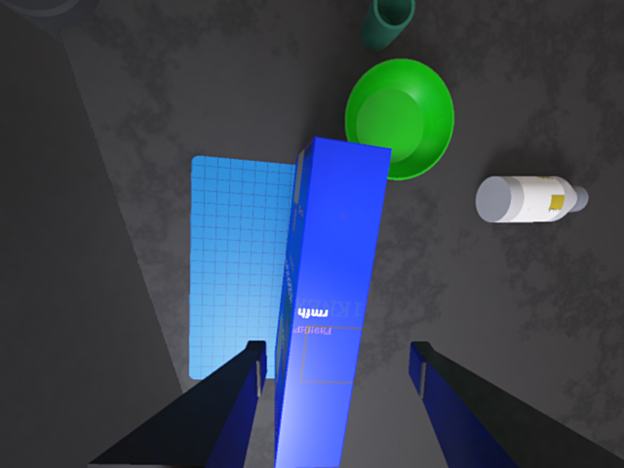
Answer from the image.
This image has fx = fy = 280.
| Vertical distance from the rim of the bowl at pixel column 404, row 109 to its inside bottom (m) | 0.025 metres |
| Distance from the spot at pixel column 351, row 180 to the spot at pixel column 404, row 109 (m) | 0.179 metres |
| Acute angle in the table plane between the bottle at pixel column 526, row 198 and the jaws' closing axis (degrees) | 0° |
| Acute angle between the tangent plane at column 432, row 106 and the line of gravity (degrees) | 39° |
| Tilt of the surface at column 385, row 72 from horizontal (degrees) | 57° |
